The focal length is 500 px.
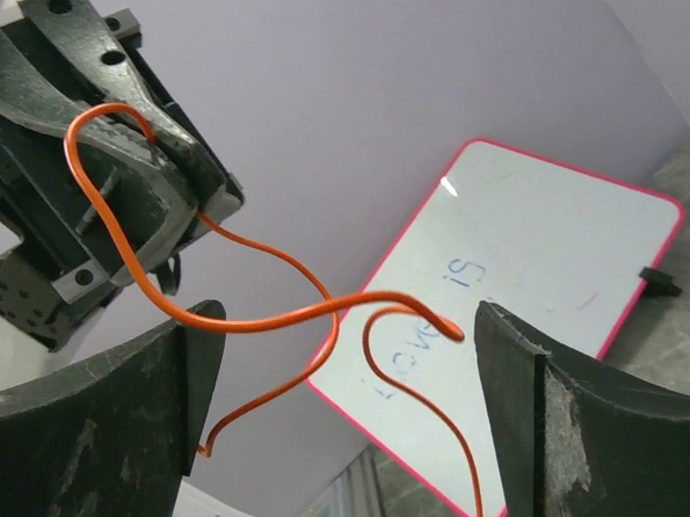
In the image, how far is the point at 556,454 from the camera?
0.084 meters

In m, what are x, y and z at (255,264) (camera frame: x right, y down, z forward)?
(-0.128, 0.009, 0.731)

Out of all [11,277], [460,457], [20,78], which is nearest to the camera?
[20,78]

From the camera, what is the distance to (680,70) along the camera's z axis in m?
0.673

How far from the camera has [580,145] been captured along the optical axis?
2.427ft

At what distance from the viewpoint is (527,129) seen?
2.383 feet

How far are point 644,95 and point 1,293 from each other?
82.7 centimetres

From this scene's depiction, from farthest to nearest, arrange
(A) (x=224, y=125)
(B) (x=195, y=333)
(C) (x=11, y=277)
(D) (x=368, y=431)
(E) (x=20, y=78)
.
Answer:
(A) (x=224, y=125) → (D) (x=368, y=431) → (C) (x=11, y=277) → (E) (x=20, y=78) → (B) (x=195, y=333)

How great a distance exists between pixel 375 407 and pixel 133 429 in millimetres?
532

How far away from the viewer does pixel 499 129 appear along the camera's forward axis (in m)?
0.722

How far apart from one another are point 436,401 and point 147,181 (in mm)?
500

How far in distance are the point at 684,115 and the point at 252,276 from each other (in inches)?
27.42

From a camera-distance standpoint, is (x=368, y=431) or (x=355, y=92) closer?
(x=368, y=431)

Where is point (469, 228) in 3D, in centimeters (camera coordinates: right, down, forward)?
(16.3, -3.9, 65.4)

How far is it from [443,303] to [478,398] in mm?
124

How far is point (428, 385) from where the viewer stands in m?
0.583

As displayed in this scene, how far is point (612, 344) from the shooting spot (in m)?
0.549

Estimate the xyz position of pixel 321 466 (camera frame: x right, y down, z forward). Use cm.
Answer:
(-3.7, 33.5, 81.5)

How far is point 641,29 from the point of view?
67.5cm

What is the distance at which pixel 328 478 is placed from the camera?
0.821 meters

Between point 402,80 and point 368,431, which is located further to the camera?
point 402,80

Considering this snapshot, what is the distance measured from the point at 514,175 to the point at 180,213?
0.600 meters

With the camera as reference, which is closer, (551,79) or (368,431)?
(368,431)
